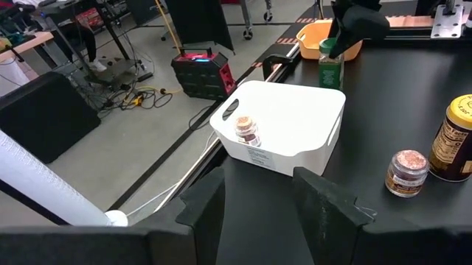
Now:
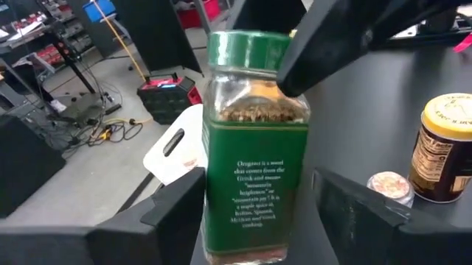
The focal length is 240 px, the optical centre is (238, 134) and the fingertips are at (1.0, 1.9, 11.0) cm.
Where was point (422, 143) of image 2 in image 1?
[444, 131]
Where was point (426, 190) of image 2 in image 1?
[440, 169]
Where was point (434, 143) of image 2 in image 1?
[453, 131]
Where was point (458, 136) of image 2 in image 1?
out of view
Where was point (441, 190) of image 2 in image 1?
[452, 170]
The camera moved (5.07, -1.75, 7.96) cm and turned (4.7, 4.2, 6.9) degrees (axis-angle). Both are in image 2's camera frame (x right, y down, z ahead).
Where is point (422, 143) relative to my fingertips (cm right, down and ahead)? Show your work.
Match in image 1: (444, 131)
Lens distortion: small, but the point shifts too little to triangulate reliably
Depth by eye ≈ 22.9 cm
Right of the camera ≈ 17.9 cm
Down from the camera ≈ 0.8 cm
From the fingertips = (right, down, depth) − fingertips = (17.9, 0.8, 22.9) − (1.0, 1.9, 11.0) = (16.9, -1.1, 11.9) cm
Between the fingers? no
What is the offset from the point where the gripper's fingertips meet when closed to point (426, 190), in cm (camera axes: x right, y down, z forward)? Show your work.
Match in image 1: (440, 169)
Lens distortion: small
Without the rotation = (440, 169) rotated by (-4.7, -4.2, -6.9) degrees = (417, 164)
Parallax in y = 164 − 190 = -26 px
Pixels from centre = 164 − 134 = 30 px
Depth = (focal length × move down − pixels from centre × move ahead) ÷ parallax = (240 × (-1.75) − 30 × 7.96) ÷ (-26) = (-420 − 238.8) ÷ (-26) = -658.8 ÷ (-26) = 25.3 cm
Right of the camera ≈ 20.2 cm
Down from the camera ≈ 5.9 cm
From the fingertips = (right, down, depth) − fingertips = (20.2, 5.9, 25.3) − (1.0, 1.9, 11.0) = (19.2, 4.0, 14.3) cm
Between the fingers? no
